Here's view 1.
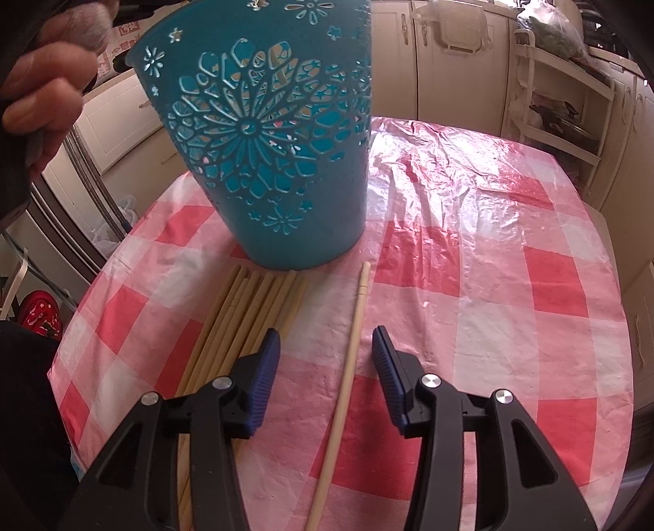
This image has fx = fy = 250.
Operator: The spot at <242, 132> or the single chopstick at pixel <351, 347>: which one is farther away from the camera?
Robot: The single chopstick at pixel <351, 347>.
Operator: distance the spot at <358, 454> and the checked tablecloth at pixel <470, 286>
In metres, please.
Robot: Approx. 0.113 m.
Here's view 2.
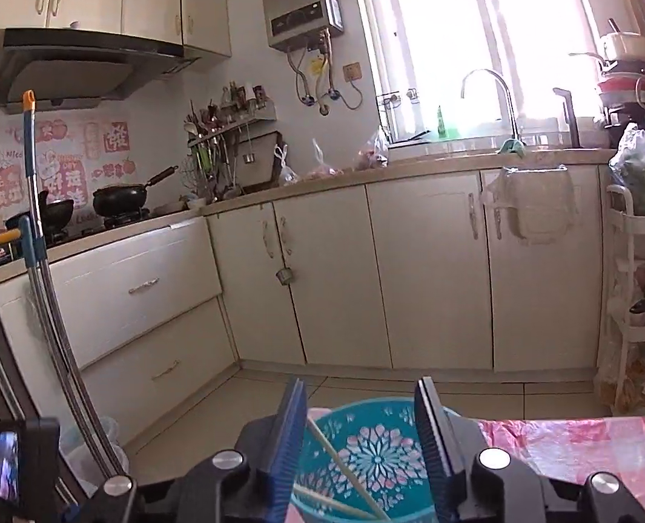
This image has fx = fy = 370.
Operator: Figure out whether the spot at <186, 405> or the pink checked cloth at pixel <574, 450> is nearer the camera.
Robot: The pink checked cloth at pixel <574, 450>.
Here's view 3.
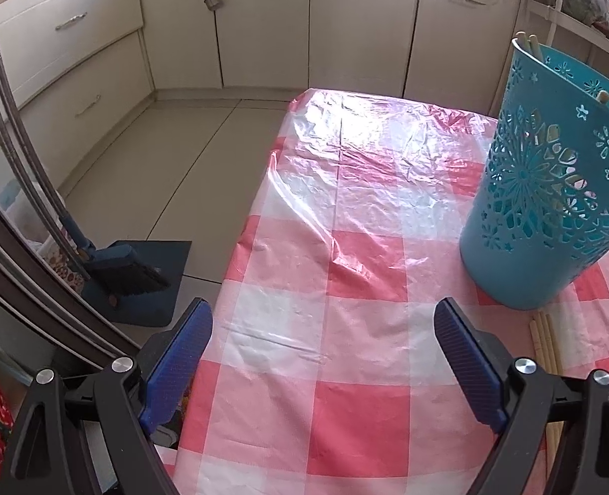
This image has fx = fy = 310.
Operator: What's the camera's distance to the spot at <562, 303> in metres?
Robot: Approx. 0.182 m.
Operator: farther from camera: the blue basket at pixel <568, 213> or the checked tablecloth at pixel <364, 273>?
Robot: The checked tablecloth.
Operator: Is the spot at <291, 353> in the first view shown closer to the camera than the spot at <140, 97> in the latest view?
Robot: Yes.
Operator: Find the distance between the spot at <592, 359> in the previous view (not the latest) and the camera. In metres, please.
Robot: Approx. 0.957 m.
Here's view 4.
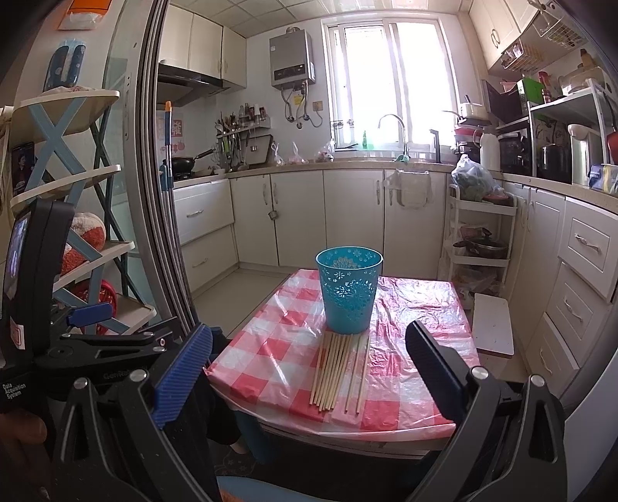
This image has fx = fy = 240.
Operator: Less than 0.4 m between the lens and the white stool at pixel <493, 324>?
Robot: No.
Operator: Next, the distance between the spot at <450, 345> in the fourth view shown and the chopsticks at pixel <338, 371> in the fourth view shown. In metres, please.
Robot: Approx. 0.238 m.
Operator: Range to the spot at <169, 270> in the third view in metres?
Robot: Approx. 0.701 m.
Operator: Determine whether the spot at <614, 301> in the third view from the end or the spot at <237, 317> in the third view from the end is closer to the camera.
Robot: The spot at <614, 301> in the third view from the end.
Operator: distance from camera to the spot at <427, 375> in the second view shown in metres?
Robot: Approx. 1.270 m.
